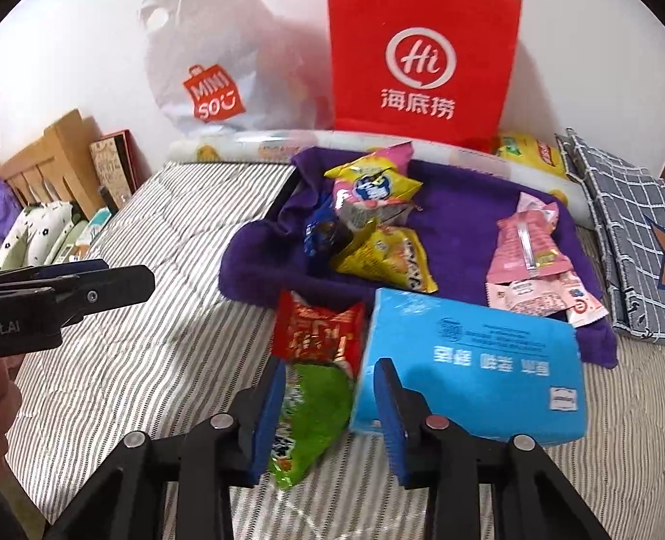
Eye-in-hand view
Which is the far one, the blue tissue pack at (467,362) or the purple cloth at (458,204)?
That's the purple cloth.
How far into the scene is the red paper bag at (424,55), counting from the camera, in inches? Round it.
Approximately 11 in.
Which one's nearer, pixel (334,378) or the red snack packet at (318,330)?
It looks like pixel (334,378) is nearer.
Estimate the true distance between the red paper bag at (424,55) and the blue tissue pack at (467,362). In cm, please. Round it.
approx 34 cm
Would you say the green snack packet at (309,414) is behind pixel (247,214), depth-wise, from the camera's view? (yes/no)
No
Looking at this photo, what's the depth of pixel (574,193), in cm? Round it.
Approximately 29 cm.
